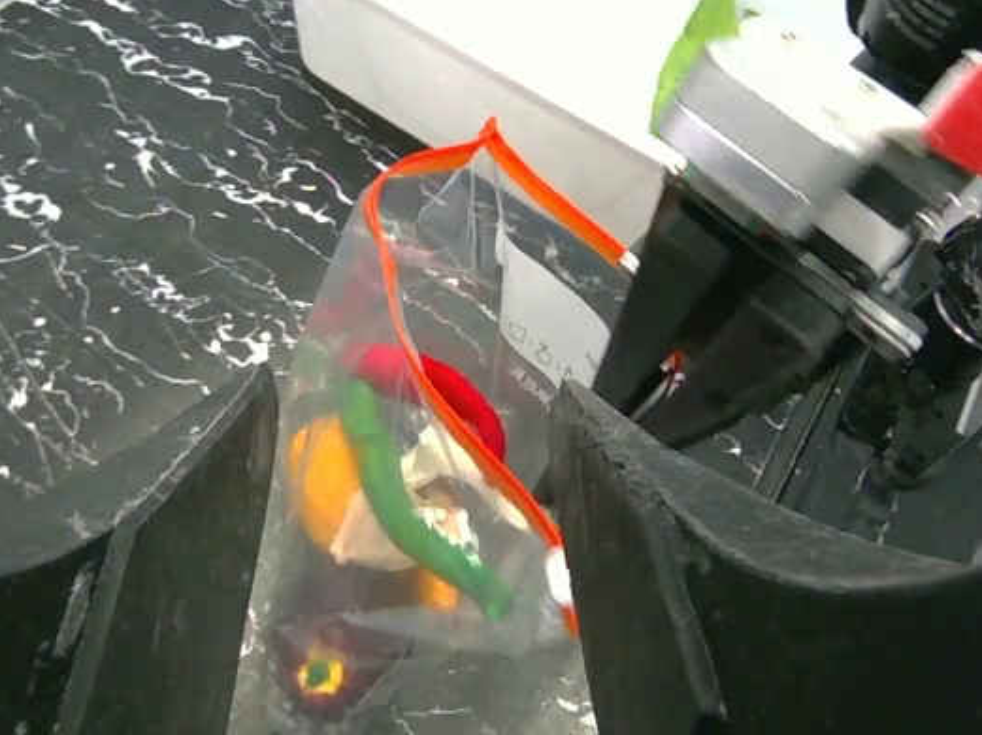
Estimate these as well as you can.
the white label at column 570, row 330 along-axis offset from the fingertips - 3.9 in
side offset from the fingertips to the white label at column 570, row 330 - right: 2.2 in
